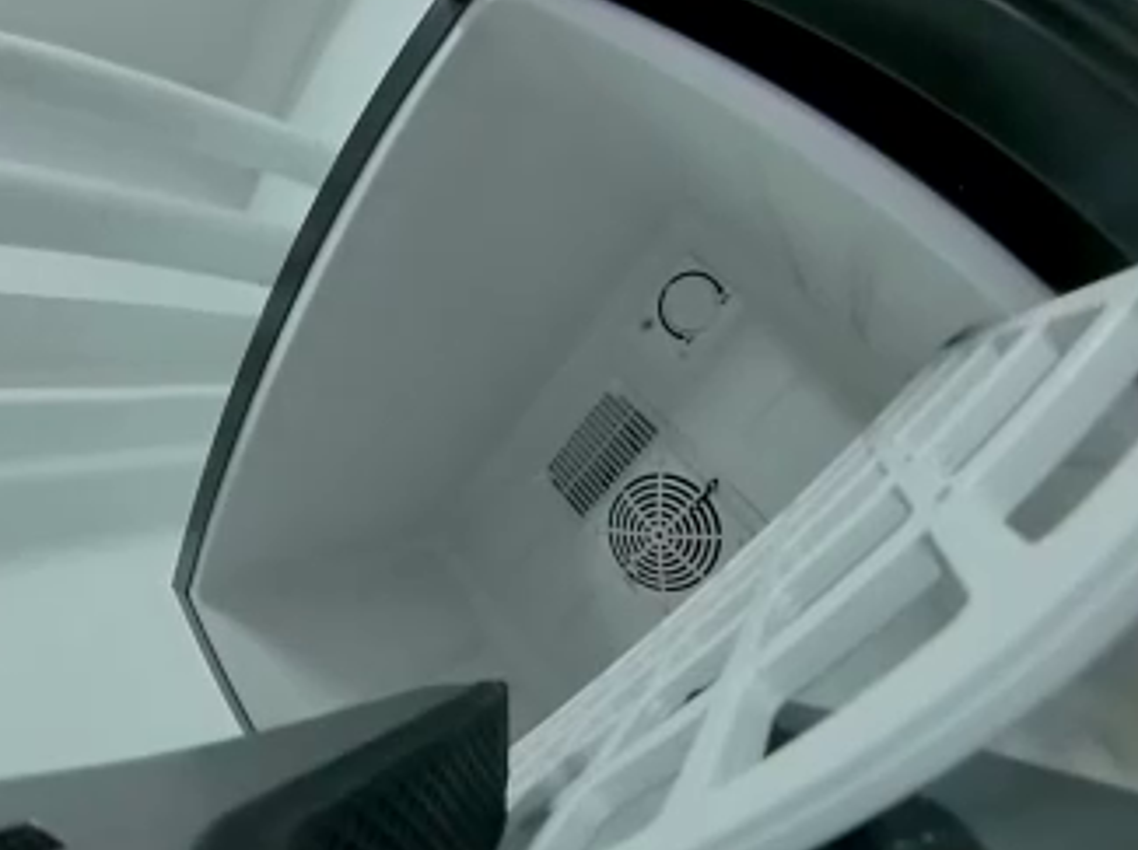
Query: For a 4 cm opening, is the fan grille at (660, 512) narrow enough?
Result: no
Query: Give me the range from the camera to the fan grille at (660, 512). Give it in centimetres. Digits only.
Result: 34.3
